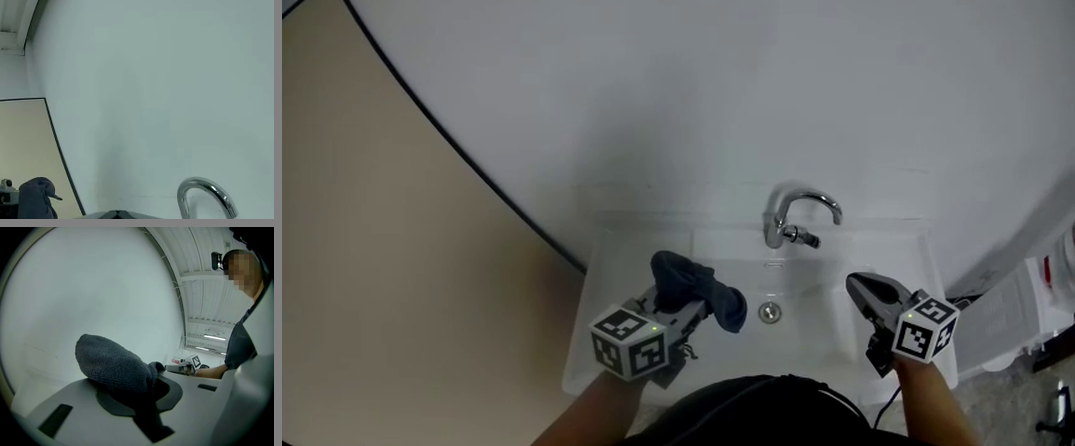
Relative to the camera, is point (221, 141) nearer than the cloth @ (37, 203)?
nope

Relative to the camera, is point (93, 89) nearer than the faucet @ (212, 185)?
nope

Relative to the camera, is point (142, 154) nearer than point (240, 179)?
nope

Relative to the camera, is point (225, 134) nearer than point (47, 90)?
yep

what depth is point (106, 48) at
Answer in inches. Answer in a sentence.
The estimated depth of point (106, 48) from the camera is 22.6 inches.

